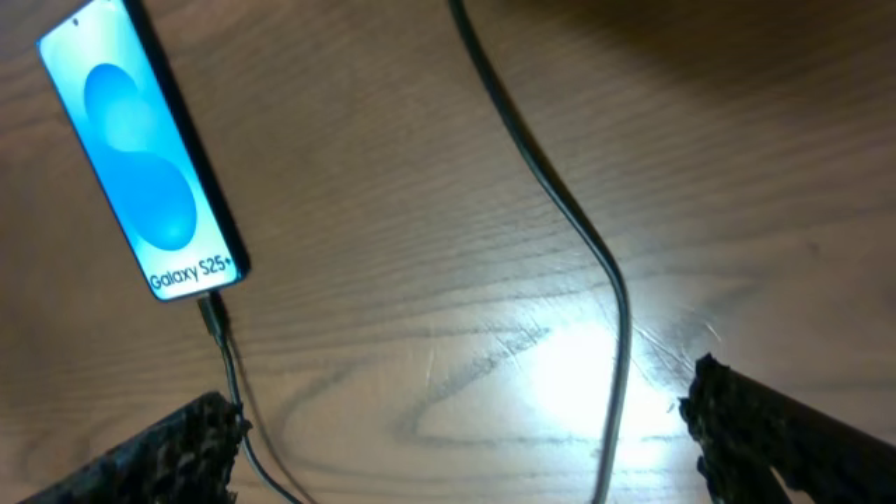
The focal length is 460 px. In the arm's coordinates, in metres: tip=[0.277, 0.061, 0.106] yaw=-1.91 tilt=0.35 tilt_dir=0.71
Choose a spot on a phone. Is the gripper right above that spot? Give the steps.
Phone: at (101, 49)
Going straight down, the gripper lands at: (524, 265)
Gap right in the image ~ -0.213 m
Gap up in the image ~ 0.098 m
Image right, in the arm's axes = (cos(yaw), sin(yaw)) = (cos(-1.91), sin(-1.91)) = (-0.333, -0.943)
Image up, in the arm's axes = (-sin(yaw), cos(yaw)) = (0.943, -0.333)
Move = gap right * image right + gap up * image up = -0.213 * (-0.333, -0.943) + 0.098 * (0.943, -0.333) = (0.163, 0.168) m
New position = tip + move = (0.277, 0.061) + (0.163, 0.168) = (0.440, 0.229) m
Length of the move = sqrt(0.163**2 + 0.168**2) = 0.234 m
Lined up (within 0.02 m)? 0.234 >= 0.02, so no
